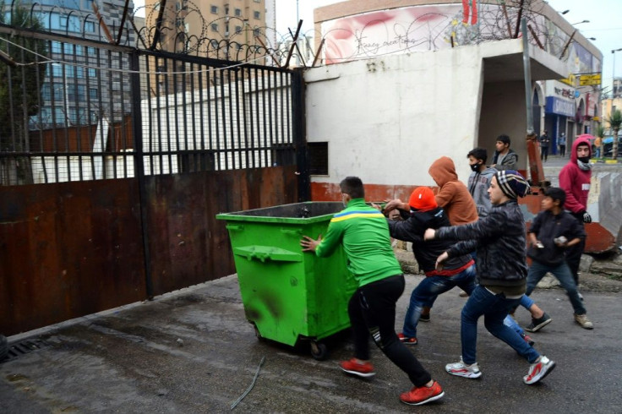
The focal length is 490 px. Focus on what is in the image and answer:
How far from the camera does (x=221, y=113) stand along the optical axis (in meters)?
6.92

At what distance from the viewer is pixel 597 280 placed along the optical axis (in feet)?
20.5

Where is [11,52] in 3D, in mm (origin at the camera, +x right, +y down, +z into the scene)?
(-3008, -1548, 4895)

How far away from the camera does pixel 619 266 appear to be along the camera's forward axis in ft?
21.1

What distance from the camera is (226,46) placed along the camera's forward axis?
6.95 meters

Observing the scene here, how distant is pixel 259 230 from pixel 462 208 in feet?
6.40

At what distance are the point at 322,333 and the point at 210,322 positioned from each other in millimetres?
1645

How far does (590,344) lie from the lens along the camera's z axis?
4.44m

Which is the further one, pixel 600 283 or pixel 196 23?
pixel 196 23

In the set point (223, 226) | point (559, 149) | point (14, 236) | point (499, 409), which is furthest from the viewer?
point (559, 149)

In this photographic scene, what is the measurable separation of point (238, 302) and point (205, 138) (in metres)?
2.41

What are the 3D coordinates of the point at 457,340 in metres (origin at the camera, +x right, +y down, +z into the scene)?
(1.40, 1.27, 4.64)

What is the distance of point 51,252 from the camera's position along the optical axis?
5.15 metres

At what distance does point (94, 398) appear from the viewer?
3707mm

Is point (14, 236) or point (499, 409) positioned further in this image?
point (14, 236)

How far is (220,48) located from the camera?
6879 mm

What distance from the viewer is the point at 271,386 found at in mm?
3785

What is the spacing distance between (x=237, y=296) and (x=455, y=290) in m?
2.85

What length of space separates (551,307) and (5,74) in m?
6.33

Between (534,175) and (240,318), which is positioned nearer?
(240,318)

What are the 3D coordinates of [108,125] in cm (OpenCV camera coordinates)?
(-236, -95, 569)

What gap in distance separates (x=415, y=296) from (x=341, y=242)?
1.05 meters

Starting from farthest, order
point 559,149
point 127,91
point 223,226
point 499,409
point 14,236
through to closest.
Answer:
point 559,149
point 223,226
point 127,91
point 14,236
point 499,409
